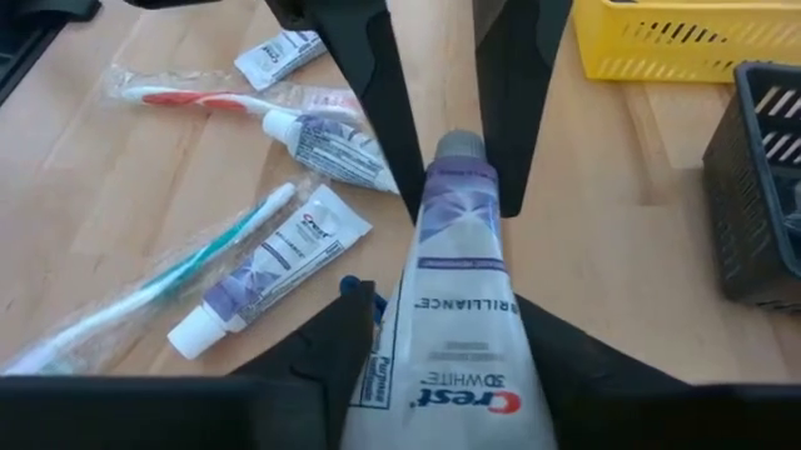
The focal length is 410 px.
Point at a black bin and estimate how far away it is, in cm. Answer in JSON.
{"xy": [752, 156], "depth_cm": 16.5}
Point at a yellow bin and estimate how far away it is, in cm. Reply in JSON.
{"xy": [648, 39], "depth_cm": 23.1}
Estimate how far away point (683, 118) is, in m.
0.244
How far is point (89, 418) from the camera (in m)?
0.035
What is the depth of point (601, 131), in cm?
24.2
